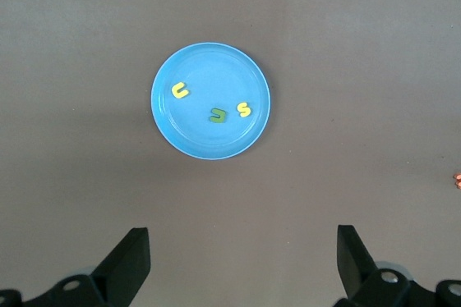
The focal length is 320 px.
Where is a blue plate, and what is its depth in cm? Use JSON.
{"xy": [198, 144], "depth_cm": 55.8}
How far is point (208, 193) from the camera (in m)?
0.59
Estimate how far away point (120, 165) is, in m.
0.57
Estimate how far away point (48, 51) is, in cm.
53.3
